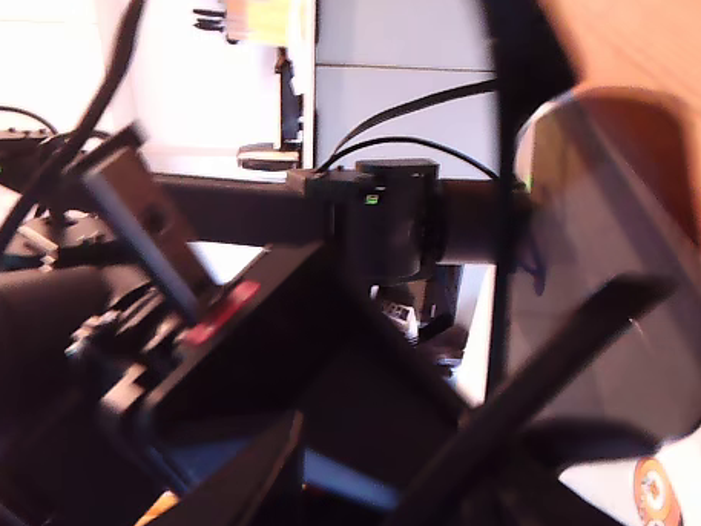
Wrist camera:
1. checking depth order, pixel <51, 301> or pixel <178, 72> nearer the camera? Tell me briefly.
Measured from the camera, the closer of pixel <51, 301> and pixel <178, 72> is pixel <51, 301>.
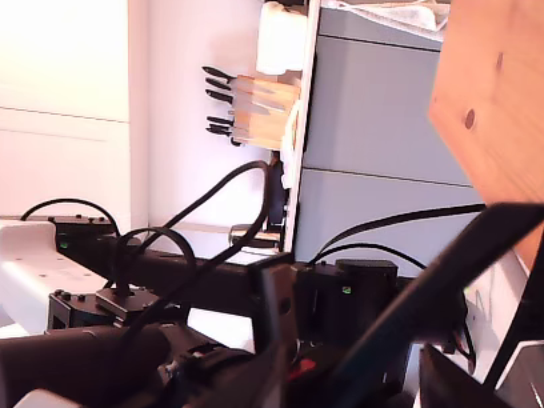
2. checking depth order, pixel <406, 52> or pixel <112, 6> nearer the camera? Tell me briefly.
Measured from the camera, the closer of pixel <406, 52> and pixel <112, 6> is pixel <406, 52>.
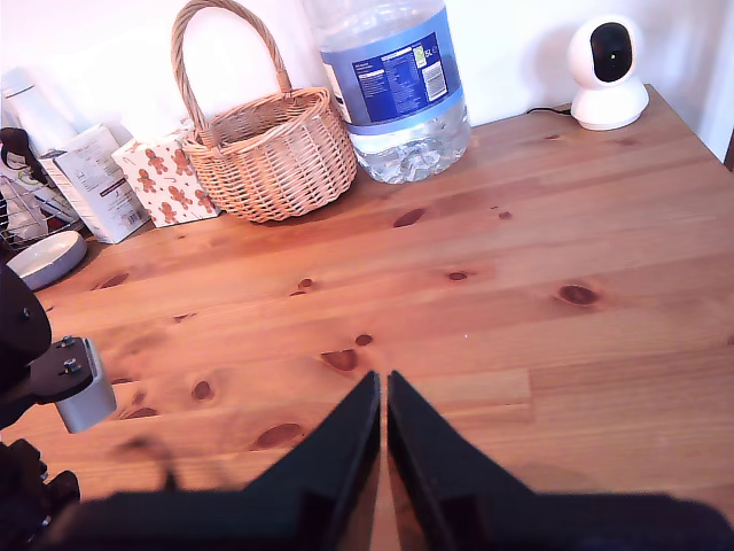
3. checking depth order, pixel <282, 375> or pixel <373, 144> nearer the camera? Tell me briefly.
Measured from the camera, the closer of pixel <282, 375> and pixel <373, 144> is pixel <282, 375>.
